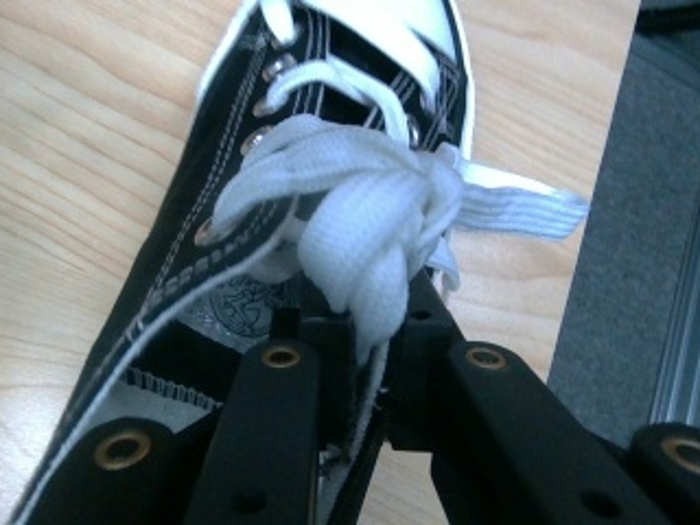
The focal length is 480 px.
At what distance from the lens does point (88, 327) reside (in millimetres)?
141

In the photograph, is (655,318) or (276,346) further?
(655,318)

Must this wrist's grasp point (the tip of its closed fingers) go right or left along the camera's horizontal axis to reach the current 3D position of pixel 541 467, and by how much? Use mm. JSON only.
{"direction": "right", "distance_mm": 22}

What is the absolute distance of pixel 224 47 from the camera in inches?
6.64

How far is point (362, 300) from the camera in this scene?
0.267 ft

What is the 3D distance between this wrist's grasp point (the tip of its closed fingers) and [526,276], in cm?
10.6

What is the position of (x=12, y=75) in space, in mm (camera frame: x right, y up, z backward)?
(-116, 64, -152)

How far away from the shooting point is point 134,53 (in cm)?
16.6

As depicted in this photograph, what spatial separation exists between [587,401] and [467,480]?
0.949 metres

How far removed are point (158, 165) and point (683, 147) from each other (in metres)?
1.264

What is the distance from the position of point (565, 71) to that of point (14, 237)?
233 millimetres

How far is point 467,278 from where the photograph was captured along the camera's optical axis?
0.605 feet

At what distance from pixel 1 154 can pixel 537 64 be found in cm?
21.7

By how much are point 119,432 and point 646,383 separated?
107.8 centimetres

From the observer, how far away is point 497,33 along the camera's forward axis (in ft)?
0.713

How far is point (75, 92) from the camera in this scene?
157 millimetres

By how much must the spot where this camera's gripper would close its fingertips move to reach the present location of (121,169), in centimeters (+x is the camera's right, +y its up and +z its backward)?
(-7.7, 3.8, -4.3)

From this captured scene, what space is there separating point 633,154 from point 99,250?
46.02 inches

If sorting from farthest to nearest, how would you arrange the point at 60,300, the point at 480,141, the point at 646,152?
the point at 646,152, the point at 480,141, the point at 60,300

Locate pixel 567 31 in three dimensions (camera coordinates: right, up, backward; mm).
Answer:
(101, 108, -230)

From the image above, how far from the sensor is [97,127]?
156 millimetres

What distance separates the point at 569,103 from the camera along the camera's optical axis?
0.721ft

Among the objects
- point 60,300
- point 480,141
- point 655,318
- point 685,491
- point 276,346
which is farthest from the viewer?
point 655,318

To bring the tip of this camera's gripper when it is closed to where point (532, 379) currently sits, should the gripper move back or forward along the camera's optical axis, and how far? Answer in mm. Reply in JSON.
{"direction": "back", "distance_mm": 43}

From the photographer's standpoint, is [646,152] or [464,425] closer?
[464,425]

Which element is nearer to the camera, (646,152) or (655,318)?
(655,318)

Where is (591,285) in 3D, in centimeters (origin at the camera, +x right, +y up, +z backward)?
(46.2, -4.5, -95.8)
